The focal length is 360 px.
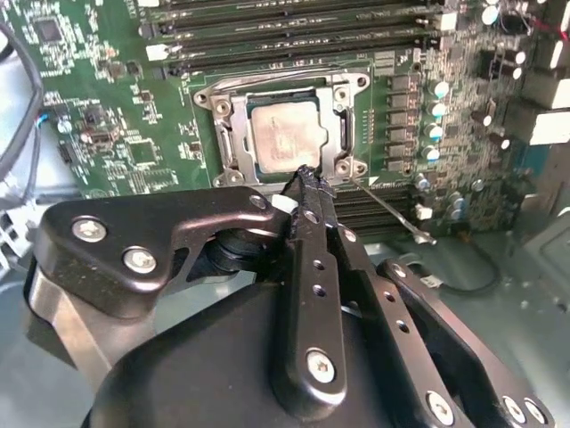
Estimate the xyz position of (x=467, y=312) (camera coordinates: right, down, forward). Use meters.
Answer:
(0.109, 0.059, 0.208)

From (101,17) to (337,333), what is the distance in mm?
202

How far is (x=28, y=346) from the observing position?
0.217 metres

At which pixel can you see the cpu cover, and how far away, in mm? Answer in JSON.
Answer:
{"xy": [344, 134], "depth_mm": 217}

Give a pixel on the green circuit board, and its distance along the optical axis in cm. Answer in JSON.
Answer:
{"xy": [117, 152], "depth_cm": 22.6}

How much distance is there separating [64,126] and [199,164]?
0.273 ft

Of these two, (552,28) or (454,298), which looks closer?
(552,28)

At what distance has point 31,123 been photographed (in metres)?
0.186

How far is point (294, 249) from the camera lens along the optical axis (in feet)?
0.318

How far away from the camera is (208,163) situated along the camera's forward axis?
0.755ft

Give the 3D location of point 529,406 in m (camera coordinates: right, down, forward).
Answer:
(0.056, 0.044, 0.080)

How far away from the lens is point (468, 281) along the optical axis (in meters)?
0.227

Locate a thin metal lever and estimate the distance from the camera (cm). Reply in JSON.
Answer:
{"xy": [392, 211], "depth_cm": 24.7}

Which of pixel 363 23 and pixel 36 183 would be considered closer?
pixel 363 23

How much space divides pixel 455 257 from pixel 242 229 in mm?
196

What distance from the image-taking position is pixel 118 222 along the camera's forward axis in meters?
0.075

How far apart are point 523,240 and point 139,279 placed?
0.764 feet

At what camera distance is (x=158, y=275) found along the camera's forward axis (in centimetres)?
6.8

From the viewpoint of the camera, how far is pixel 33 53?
0.193 m

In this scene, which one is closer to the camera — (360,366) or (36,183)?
(360,366)
